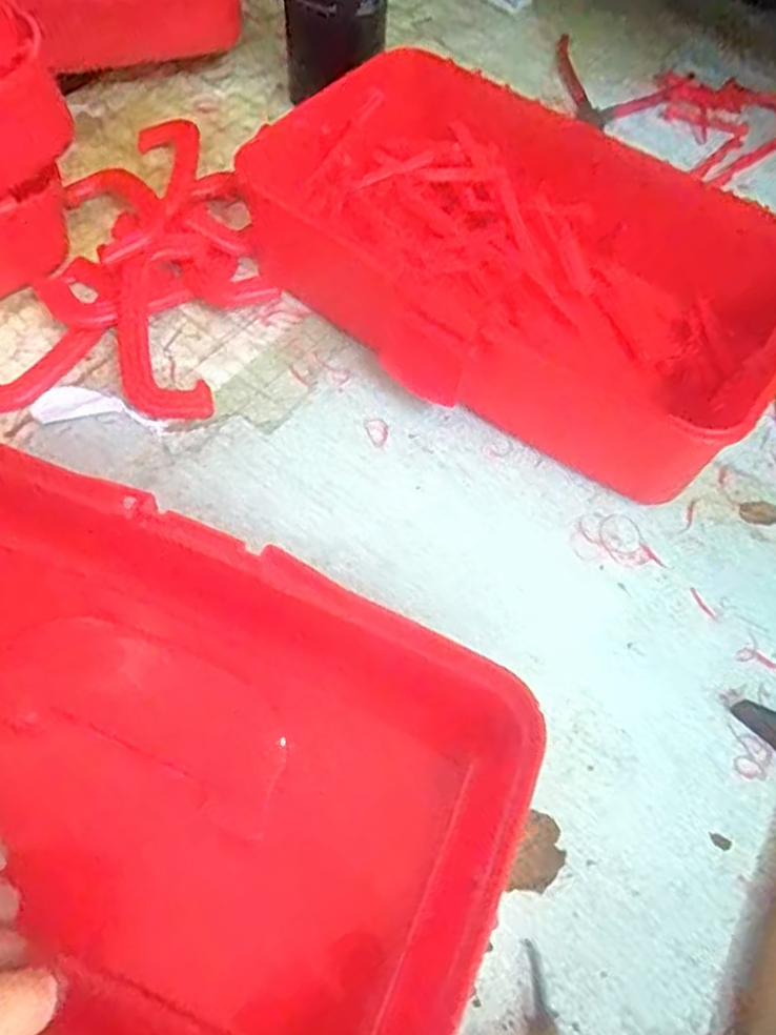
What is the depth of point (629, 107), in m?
0.659
